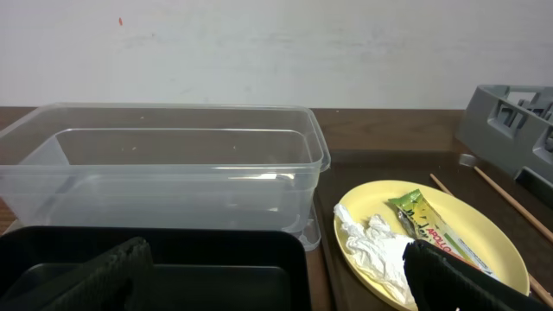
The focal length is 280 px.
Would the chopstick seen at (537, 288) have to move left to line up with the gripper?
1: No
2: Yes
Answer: 2: Yes
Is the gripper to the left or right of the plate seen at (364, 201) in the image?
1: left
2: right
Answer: 1: left
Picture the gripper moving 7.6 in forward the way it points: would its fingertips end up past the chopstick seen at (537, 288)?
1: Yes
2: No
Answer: 1: Yes
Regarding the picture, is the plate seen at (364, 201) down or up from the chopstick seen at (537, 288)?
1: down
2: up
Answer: 2: up
